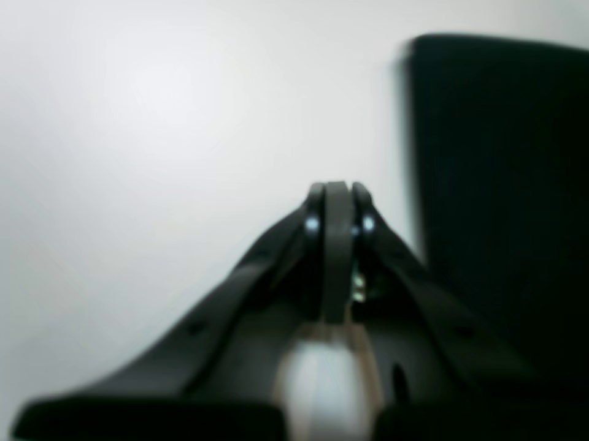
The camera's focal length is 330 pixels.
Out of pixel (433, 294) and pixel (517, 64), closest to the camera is pixel (433, 294).
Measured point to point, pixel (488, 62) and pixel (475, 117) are 3.0 cm apart.
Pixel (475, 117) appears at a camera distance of 15.3 cm.
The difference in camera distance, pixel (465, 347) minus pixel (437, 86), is -9.5 cm.
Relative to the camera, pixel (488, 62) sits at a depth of 15.6 cm.
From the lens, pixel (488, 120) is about 15.3 cm away.
